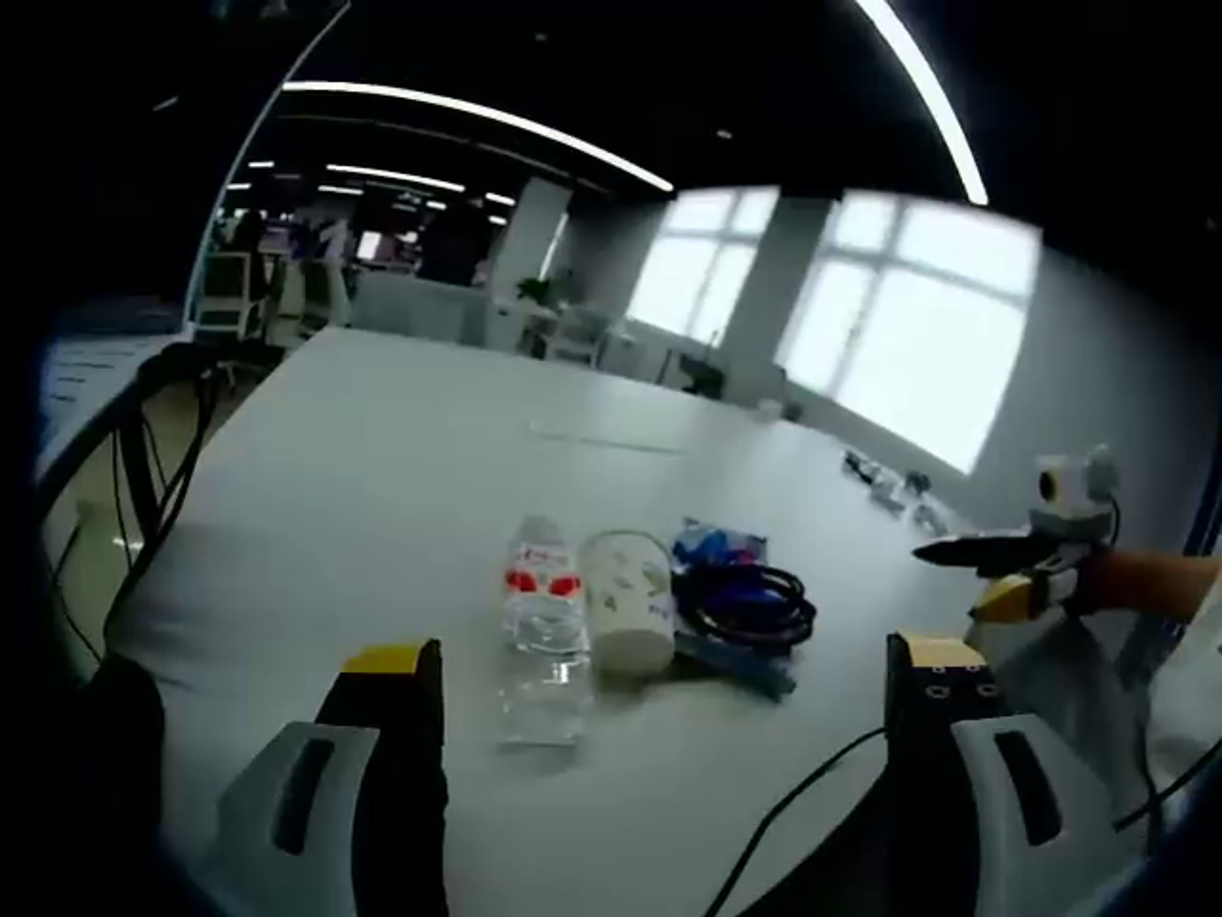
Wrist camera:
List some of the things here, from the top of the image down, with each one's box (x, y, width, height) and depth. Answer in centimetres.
green potted plant: [517, 277, 39, 32], 334.5 cm
white office chair: [544, 306, 67, 63], 322.6 cm
clear plastic water bottle: [500, 516, 92, 229], 17.2 cm
blue snack package: [672, 518, 96, 51], 37.8 cm
white paper cup: [580, 533, 94, 143], 24.3 cm
coiled black cable: [672, 564, 145, 91], 29.0 cm

